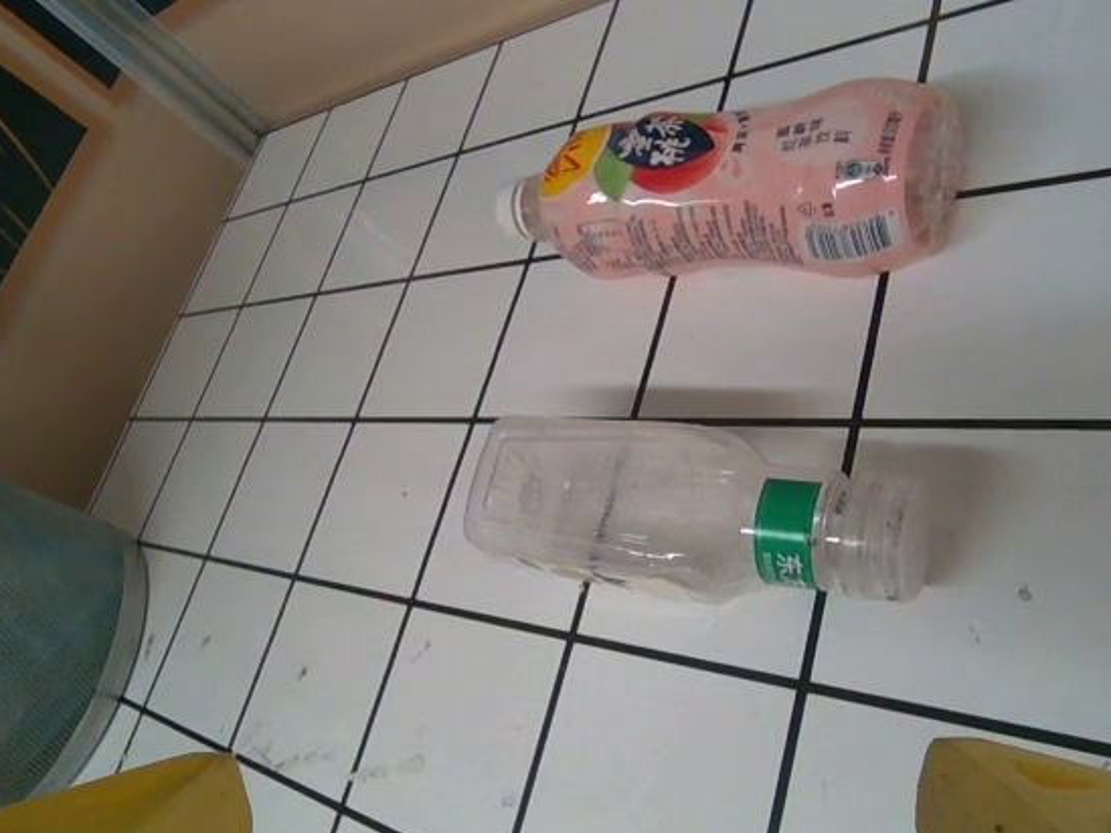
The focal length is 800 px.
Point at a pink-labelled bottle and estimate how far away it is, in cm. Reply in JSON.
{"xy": [832, 182], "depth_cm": 28.0}
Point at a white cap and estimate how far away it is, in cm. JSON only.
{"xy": [508, 211], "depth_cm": 39.4}
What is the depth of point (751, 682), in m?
0.283
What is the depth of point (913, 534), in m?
0.234
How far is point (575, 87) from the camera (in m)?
0.489
